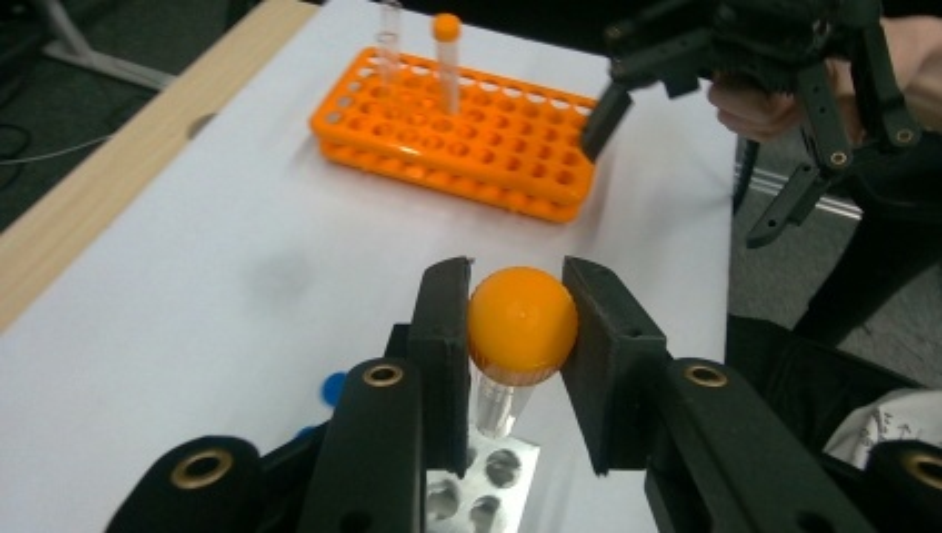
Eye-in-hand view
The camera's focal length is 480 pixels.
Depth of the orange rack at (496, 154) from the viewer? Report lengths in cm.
About 39.5 cm

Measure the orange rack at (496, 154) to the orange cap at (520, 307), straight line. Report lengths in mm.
About 323 mm

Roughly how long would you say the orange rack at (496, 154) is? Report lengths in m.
About 0.236 m

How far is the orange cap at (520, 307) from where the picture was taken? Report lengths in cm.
About 8.7 cm

